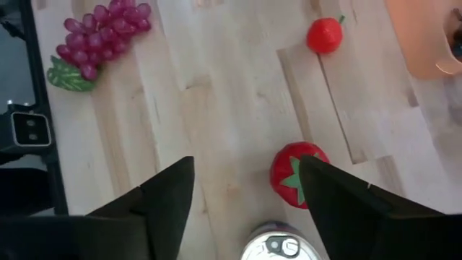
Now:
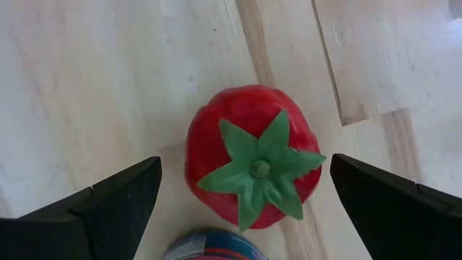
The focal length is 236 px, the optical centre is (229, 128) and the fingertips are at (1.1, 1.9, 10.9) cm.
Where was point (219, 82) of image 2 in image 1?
[283, 139]
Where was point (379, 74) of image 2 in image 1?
[372, 136]
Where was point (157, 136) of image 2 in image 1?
[249, 166]
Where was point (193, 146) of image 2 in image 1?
[277, 167]
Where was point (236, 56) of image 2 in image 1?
[291, 125]
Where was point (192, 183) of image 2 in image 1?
[276, 184]
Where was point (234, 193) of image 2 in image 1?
[296, 187]
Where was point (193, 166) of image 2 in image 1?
[277, 176]
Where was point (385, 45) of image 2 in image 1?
[375, 121]
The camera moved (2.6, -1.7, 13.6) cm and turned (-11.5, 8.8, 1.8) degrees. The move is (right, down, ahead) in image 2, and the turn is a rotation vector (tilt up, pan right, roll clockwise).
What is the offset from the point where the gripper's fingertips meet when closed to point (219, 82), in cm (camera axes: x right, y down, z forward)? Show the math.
Same point in image 1: (283, 139)
Lens distortion: small
Corrected for the turn = (283, 139) rotated by (11.5, -8.8, -1.8) degrees = (246, 90)
Parallax in x = 246 − 219 = 27 px
Pixels from centre = 246 − 229 = 17 px
Depth = (focal length × move right − pixels from centre × move ahead) ÷ parallax = (236 × 2.6 − 17 × 13.6) ÷ 27 = (613.6 − 231.2) ÷ 27 = 382.4 ÷ 27 = 14.2 cm
Right of the camera = (x − centre x) × depth ÷ focal length = (219 − 229) × 14.2 ÷ 236 = -0.6 cm
Down from the camera = (y − centre y) × depth ÷ focal length = (82 − 128) × 14.2 ÷ 236 = -2.8 cm
From the fingertips = (right, down, depth) − fingertips = (-0.6, -2.8, 14.2) − (1.1, 1.9, 10.9) = (-1.7, -4.7, 3.3) cm
Between the fingers? no
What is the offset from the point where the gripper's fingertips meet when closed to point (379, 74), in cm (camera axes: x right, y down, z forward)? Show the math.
Same point in image 1: (372, 136)
Lens distortion: small
Corrected for the turn = (372, 136) rotated by (11.5, -8.8, -1.8) degrees = (327, 86)
Parallax in x = 327 − 379 = -52 px
Pixels from centre = 327 − 229 = 98 px
Depth = (focal length × move right − pixels from centre × move ahead) ÷ parallax = (236 × 2.6 − 98 × 13.6) ÷ (-52) = (613.6 − 1332.8) ÷ (-52) = -719.2 ÷ (-52) = 13.8 cm
Right of the camera = (x − centre x) × depth ÷ focal length = (379 − 229) × 13.8 ÷ 236 = 8.8 cm
Down from the camera = (y − centre y) × depth ÷ focal length = (74 − 128) × 13.8 ÷ 236 = -3.2 cm
From the fingertips = (right, down, depth) − fingertips = (8.8, -3.2, 13.8) − (1.1, 1.9, 10.9) = (7.7, -5.1, 2.9) cm
Between the fingers? no
